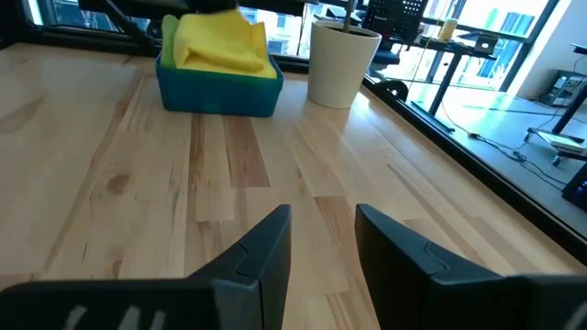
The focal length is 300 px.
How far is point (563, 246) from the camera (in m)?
0.337
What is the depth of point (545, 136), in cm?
308.3
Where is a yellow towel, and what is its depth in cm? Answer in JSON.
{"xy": [221, 44], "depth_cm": 42.8}
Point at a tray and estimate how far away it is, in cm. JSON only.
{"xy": [221, 92], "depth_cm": 43.2}
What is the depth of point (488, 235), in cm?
33.3
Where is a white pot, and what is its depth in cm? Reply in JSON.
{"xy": [339, 64], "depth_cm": 52.2}
